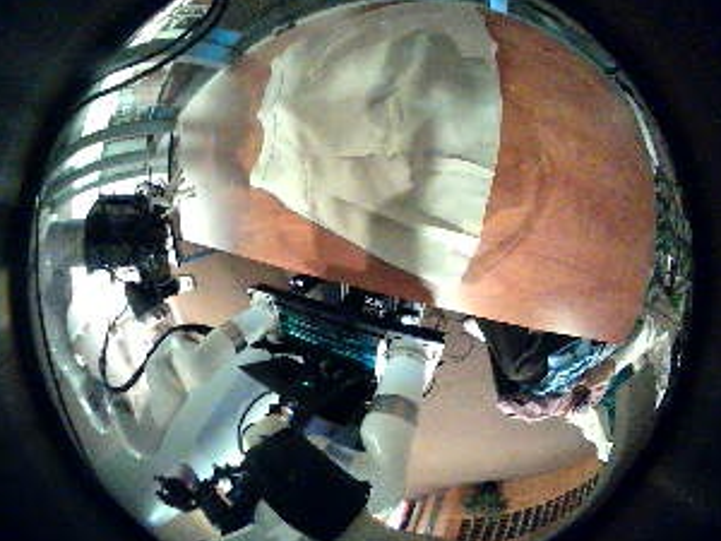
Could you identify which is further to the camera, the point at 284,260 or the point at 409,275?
the point at 284,260

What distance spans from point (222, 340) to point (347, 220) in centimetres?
43.9

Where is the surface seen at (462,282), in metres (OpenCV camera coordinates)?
(0.154, 0.018, 0.251)

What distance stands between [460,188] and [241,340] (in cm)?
58.5

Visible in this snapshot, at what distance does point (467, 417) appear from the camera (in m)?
1.236

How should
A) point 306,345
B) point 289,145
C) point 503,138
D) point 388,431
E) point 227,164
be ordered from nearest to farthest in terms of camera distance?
point 503,138, point 388,431, point 289,145, point 227,164, point 306,345

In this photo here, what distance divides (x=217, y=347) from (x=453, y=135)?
639mm

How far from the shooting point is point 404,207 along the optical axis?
0.239m

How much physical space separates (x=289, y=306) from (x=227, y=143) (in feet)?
1.618

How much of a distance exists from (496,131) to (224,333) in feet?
2.260

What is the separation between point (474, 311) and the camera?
25.5cm

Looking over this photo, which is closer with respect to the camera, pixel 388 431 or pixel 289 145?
pixel 388 431

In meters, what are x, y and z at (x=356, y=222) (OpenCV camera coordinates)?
(-0.005, -0.071, 0.263)

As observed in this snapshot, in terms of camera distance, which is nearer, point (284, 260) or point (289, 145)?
point (289, 145)

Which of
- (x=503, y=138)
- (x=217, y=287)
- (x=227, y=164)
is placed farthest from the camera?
(x=217, y=287)

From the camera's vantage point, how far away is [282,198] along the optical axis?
30.6 cm

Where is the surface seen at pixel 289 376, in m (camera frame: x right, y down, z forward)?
(-0.217, 0.323, 0.482)

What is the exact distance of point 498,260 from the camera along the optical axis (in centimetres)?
22.1

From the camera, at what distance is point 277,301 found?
1.658 ft

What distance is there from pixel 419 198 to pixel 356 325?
0.316 metres

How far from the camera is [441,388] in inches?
48.79

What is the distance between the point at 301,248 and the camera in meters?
0.347

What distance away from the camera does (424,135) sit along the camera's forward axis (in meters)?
0.203
